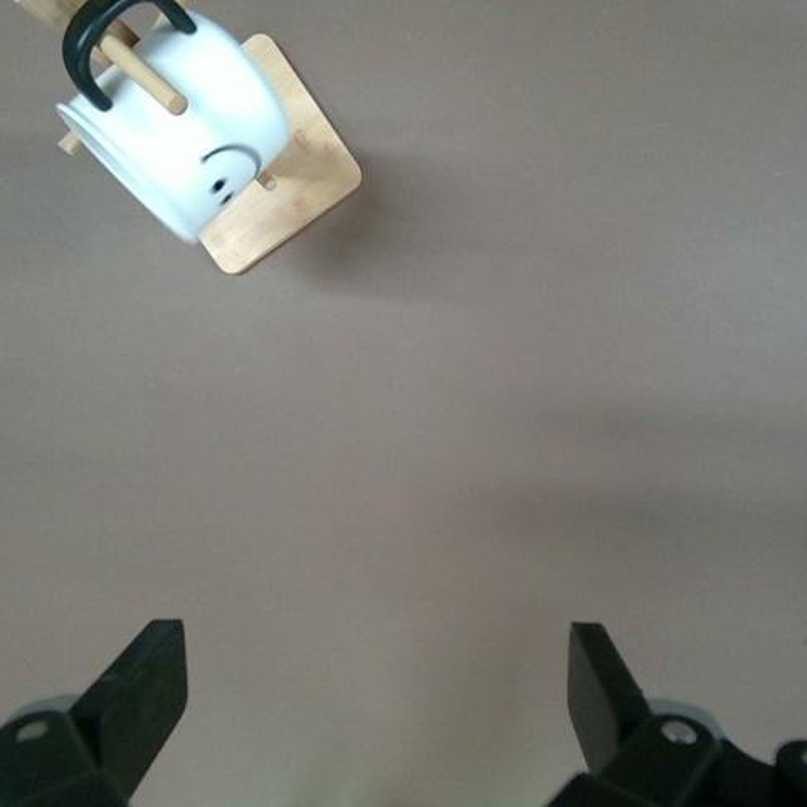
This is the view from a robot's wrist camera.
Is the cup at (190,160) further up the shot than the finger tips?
yes
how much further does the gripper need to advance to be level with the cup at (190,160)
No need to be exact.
around 18 centimeters
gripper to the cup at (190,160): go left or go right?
left
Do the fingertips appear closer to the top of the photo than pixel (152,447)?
no
